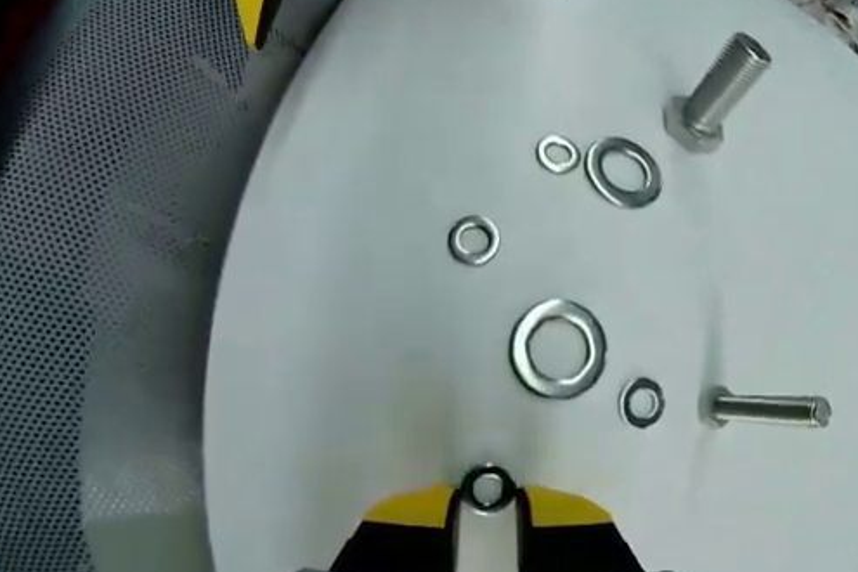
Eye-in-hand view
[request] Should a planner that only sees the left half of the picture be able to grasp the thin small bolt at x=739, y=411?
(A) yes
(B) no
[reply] (B) no
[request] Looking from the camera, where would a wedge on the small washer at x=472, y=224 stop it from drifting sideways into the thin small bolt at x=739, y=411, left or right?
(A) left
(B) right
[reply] (B) right
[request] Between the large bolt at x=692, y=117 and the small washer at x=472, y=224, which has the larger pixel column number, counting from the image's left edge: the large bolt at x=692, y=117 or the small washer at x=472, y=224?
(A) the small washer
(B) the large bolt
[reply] (B) the large bolt
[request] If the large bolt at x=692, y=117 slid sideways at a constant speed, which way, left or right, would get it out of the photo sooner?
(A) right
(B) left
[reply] (A) right
